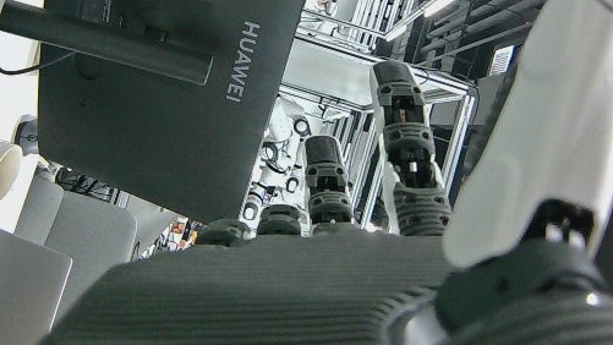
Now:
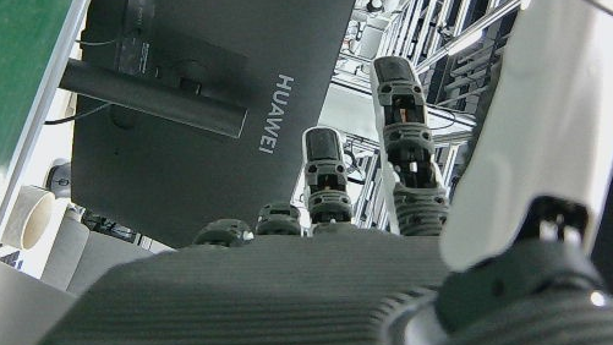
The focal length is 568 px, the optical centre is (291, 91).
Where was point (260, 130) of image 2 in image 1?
[226, 78]
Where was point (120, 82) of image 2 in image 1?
[82, 29]
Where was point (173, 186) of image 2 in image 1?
[141, 137]
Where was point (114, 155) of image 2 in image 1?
[81, 107]
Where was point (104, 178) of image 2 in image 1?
[72, 130]
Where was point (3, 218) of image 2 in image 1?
out of view
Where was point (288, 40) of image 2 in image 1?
out of view
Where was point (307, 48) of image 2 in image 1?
out of view
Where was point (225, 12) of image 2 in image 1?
out of view
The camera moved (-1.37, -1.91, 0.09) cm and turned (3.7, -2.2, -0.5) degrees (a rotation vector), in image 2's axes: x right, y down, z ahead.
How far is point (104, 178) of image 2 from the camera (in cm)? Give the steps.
Match in image 1: (72, 130)
Lens distortion: small
Corrected for the turn = (72, 130) rotated by (-3.7, 2.2, 0.5) degrees = (95, 164)
Parallax in y = 164 - 178 = -14 px
Pixels from centre = 164 - 91 = 73 px
Depth = (focal length × move down - pixels from centre × move ahead) / parallax = (568 × (-1.91) - 73 × 0.09) / (-14) = (-1084.88 - 6.57) / (-14) = -1091.45 / (-14) = 78.0 cm
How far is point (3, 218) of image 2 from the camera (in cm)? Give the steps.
Match in image 1: out of view, so can't triangulate
Depth by eye ≈ 25.8 cm
